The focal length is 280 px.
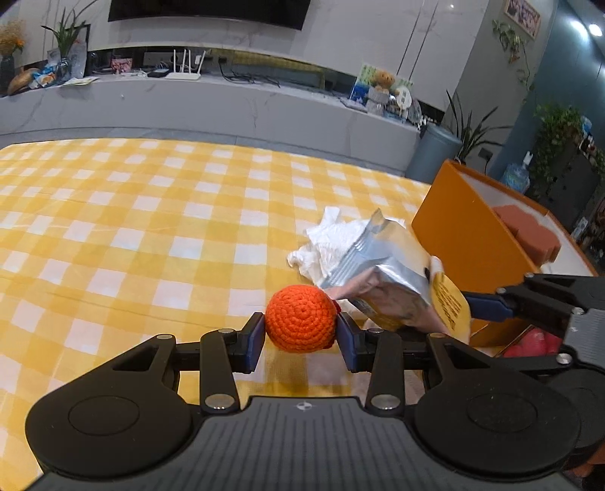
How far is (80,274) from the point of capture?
0.634ft

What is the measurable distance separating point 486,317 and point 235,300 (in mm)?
192

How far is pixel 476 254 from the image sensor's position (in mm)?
259

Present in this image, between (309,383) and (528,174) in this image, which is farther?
(528,174)

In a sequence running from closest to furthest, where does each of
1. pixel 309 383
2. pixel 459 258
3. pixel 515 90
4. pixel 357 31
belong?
pixel 309 383
pixel 459 258
pixel 357 31
pixel 515 90

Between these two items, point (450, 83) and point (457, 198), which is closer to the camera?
point (457, 198)

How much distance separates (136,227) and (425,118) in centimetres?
193.2

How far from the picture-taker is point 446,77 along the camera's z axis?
1.52 m

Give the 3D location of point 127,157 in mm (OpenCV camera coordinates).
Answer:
(-260, -141, 345)

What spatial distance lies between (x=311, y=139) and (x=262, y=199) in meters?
1.36

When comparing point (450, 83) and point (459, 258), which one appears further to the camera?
point (450, 83)

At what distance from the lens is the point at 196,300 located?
0.706ft

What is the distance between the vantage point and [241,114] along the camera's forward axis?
140.0cm

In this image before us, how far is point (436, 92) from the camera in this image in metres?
1.60

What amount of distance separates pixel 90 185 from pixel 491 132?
255.5 centimetres

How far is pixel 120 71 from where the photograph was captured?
1.24 meters

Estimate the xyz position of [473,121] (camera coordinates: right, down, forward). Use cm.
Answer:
(131.1, -100.8, 171.8)

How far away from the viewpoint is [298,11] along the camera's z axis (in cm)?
112.5

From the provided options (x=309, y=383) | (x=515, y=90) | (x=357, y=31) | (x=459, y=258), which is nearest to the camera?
(x=309, y=383)

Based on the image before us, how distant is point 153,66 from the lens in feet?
4.19

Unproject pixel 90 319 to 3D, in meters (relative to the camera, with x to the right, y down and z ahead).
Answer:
(-0.165, 0.052, 0.170)

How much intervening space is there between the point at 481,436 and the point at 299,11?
174.0 centimetres

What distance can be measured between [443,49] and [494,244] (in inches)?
75.69
